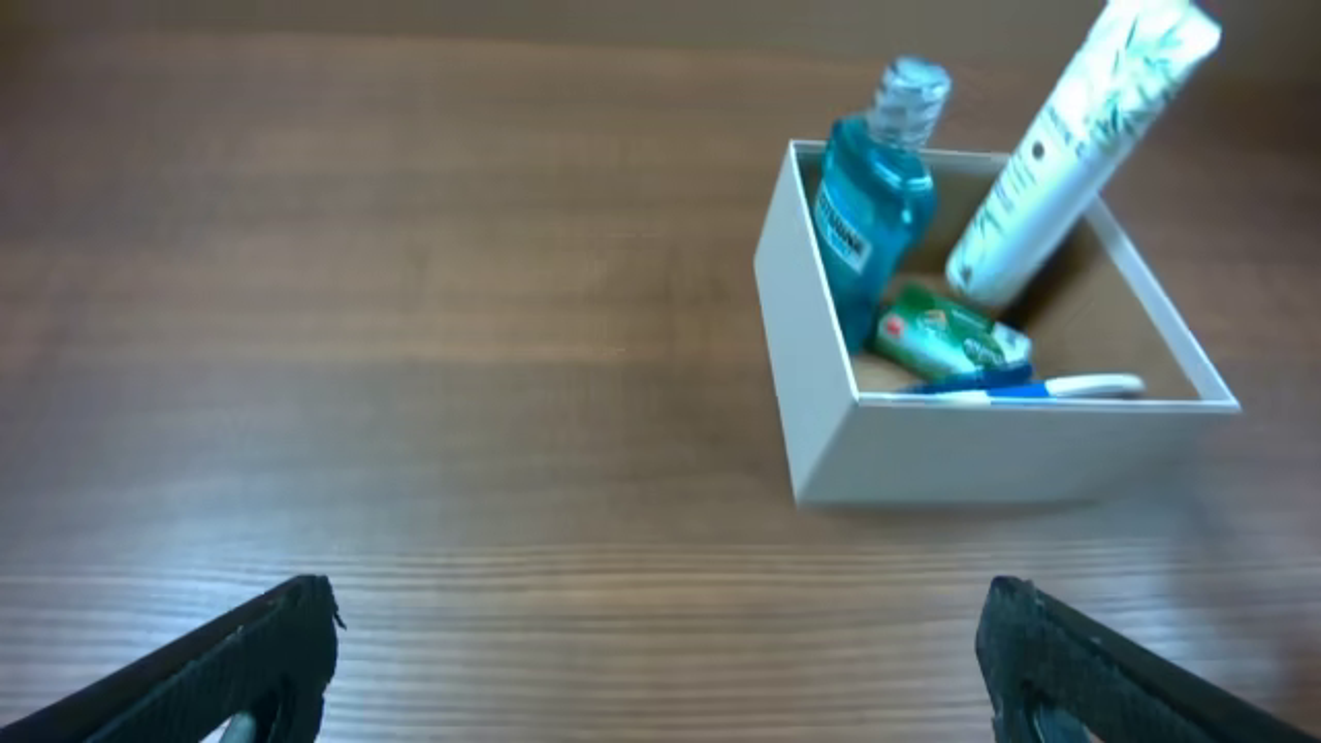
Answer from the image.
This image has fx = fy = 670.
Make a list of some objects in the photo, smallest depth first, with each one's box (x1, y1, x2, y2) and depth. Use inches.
1. white box: [755, 142, 1241, 506], 12.2 in
2. white cylindrical container: [945, 0, 1220, 310], 12.4 in
3. blue mouthwash bottle: [813, 56, 952, 353], 13.3 in
4. green soap package: [869, 285, 1032, 380], 16.1 in

